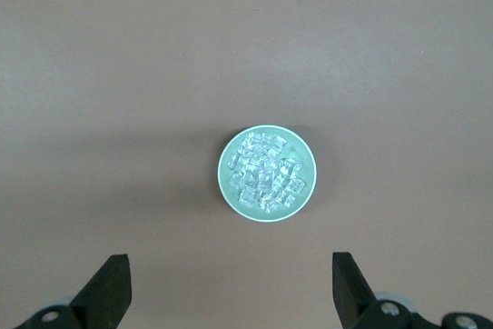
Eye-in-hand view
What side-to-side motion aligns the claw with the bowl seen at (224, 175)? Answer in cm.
left: 3 cm
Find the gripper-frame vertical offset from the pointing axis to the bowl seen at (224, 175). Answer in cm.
down: 4 cm
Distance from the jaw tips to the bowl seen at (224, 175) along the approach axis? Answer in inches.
13 in
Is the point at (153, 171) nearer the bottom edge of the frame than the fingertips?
no
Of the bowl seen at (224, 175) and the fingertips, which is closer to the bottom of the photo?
the fingertips
